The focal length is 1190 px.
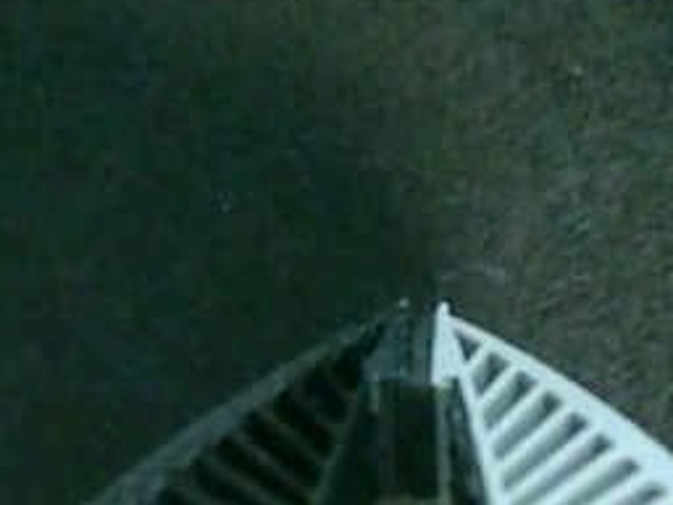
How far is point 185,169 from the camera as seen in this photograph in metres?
0.132

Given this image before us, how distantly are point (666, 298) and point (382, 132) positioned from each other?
0.036 m

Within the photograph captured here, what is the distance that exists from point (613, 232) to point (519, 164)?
13 millimetres

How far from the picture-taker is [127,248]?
0.133 meters

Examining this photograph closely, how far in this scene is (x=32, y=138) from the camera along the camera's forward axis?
5.22 inches

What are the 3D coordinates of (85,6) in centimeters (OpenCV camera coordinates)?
(-2.7, -2.6, 13.1)

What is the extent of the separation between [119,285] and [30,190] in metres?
0.014

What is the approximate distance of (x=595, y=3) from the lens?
0.127m

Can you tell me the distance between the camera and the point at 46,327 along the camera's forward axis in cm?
13.4

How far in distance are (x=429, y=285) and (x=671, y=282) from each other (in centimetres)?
2.7

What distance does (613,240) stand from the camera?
0.423ft

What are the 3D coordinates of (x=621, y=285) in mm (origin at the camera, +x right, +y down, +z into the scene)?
(31, 4, 129)

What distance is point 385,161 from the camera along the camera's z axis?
0.130m

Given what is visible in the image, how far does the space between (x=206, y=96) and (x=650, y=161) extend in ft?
0.160

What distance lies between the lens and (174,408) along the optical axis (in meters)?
0.134

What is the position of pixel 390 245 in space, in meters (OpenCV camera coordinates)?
(0.006, -0.001, 0.131)

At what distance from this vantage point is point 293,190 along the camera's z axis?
5.16 inches
